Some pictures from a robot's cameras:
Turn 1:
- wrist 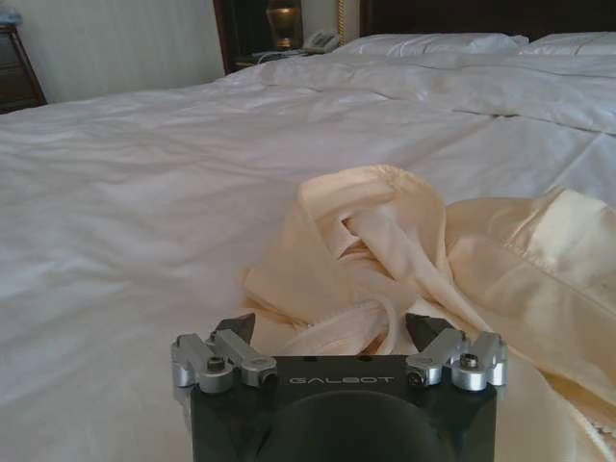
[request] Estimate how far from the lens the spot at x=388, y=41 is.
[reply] 180.4 cm
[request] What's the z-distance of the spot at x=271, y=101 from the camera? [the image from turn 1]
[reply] 110.5 cm
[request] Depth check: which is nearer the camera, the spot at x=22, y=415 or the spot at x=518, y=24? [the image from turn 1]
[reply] the spot at x=22, y=415
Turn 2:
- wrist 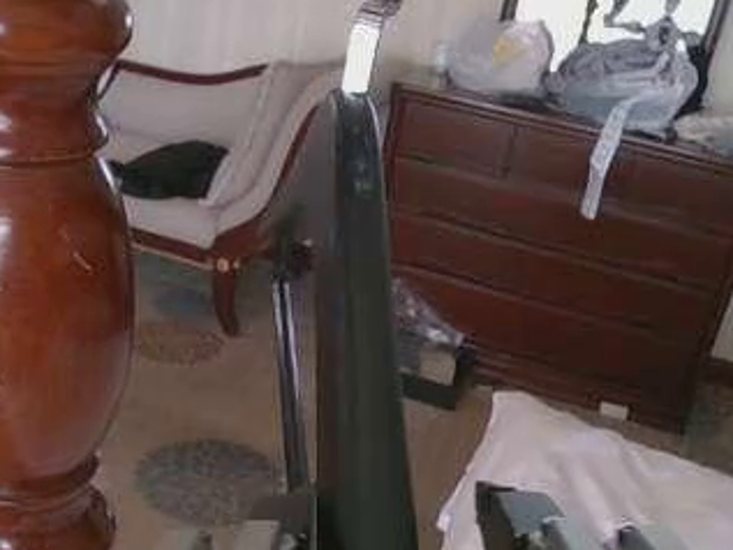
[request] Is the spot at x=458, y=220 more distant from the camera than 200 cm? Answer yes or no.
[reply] yes
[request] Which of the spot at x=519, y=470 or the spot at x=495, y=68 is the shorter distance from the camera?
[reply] the spot at x=519, y=470
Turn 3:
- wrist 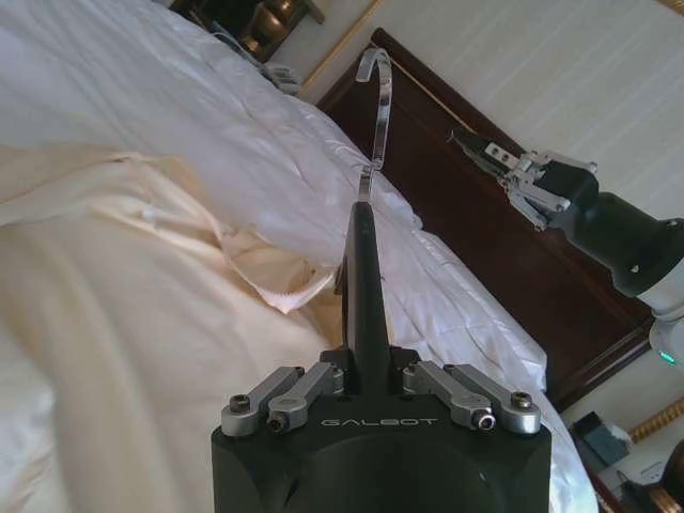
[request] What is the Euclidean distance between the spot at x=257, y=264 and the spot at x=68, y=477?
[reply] 30.2 cm
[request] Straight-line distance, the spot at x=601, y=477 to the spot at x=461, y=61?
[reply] 186.1 cm
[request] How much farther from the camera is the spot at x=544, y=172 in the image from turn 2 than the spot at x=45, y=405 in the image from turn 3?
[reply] 268.0 cm
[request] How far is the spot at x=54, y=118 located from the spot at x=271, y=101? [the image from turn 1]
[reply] 62.9 cm
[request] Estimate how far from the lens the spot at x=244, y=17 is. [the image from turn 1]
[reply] 342.4 cm
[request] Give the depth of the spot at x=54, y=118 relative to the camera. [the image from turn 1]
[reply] 108.4 cm
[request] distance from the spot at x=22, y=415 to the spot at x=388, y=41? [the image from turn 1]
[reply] 196.0 cm
